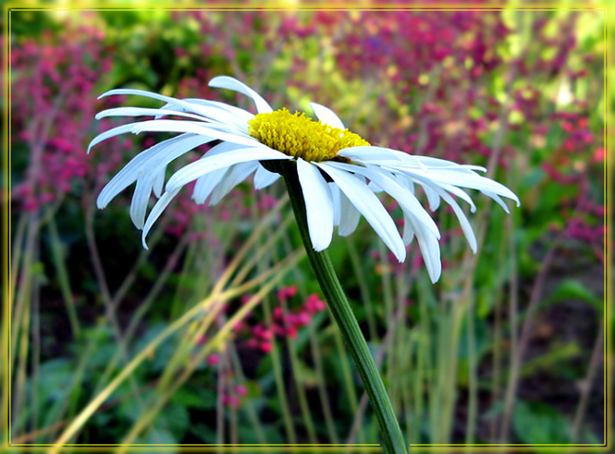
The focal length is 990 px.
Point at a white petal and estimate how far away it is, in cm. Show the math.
Pixel: (162, 98)
Opposite edges: (103, 93), (229, 106)
Span in pixels = sqrt((229 - 103)^2 + (106 - 93)^2) = 127 px
Physical span: about 2.5 cm
Distance from the camera = focal length * physical span / span in pixels = 990 * 2.5 / 127 = 19.5 cm
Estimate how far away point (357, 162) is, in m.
0.187
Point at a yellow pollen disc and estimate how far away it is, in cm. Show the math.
Pixel: (301, 135)
Opposite edges: (248, 124), (368, 145)
Span in pixels = sqrt((368 - 248)^2 + (145 - 124)^2) = 122 px
Physical span: about 2.4 cm
Distance from the camera = focal length * physical span / span in pixels = 990 * 2.4 / 122 = 19.5 cm
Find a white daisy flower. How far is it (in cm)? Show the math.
Pixel: (315, 159)
Opposite edges: (103, 132), (516, 200)
Span in pixels = sqrt((516 - 103)^2 + (200 - 132)^2) = 419 px
Physical span: about 7.9 cm
Distance from the camera = focal length * physical span / span in pixels = 990 * 7.9 / 419 = 18.7 cm
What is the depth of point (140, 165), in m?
0.188
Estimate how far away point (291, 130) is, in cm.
18.9
